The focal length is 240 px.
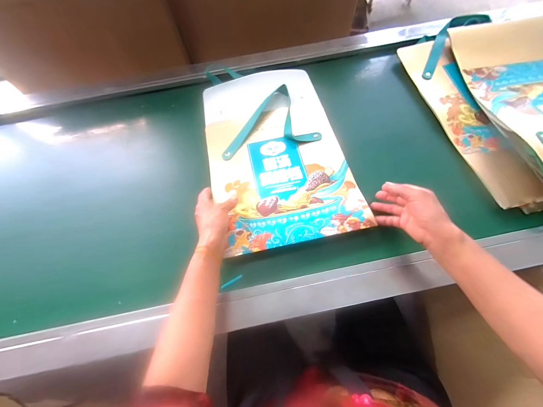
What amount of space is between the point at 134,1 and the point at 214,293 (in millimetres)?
1395

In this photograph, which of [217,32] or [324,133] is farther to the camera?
[217,32]

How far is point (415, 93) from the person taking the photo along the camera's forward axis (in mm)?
603

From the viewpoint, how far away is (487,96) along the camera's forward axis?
0.538 metres

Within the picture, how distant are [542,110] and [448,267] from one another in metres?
0.484

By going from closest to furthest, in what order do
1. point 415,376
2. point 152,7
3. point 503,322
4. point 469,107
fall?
point 503,322
point 415,376
point 469,107
point 152,7

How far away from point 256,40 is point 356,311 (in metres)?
1.506

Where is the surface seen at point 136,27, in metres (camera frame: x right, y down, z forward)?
(-0.652, -0.850, 1.150)

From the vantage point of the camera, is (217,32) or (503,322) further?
(217,32)

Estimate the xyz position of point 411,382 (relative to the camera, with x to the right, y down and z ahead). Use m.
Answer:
(0.255, 0.327, 0.434)

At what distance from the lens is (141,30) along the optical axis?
1164 mm

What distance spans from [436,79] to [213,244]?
0.662 metres

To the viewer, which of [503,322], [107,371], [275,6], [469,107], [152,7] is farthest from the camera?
[275,6]

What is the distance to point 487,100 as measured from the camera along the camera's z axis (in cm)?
53.2

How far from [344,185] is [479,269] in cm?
24.8

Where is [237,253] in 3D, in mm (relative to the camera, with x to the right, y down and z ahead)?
(-60, 88, 417)

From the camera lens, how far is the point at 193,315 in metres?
0.317

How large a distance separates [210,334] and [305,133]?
0.444 metres

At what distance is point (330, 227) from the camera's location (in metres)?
0.433

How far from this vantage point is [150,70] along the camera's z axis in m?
1.276

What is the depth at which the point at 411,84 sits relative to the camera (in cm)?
61.1

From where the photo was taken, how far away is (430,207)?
34.5 cm

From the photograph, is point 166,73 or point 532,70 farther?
point 166,73
